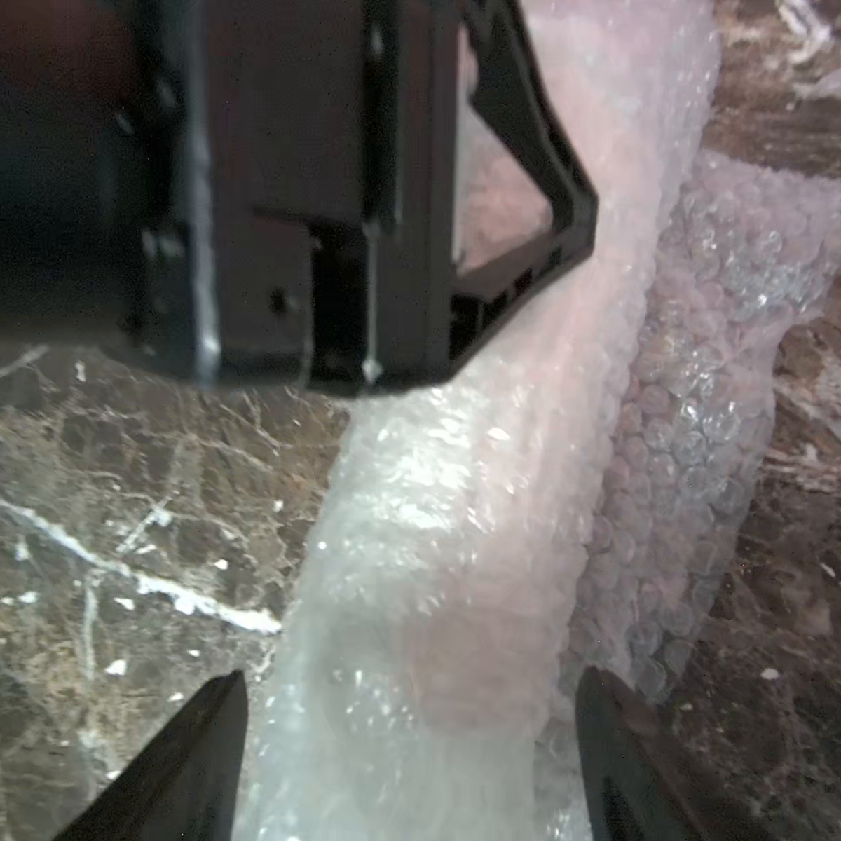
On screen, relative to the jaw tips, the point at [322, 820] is lower.
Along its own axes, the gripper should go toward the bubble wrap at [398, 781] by 0 centimetres to the left and 3 centimetres down.
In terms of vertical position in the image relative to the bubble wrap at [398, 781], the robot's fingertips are further up.
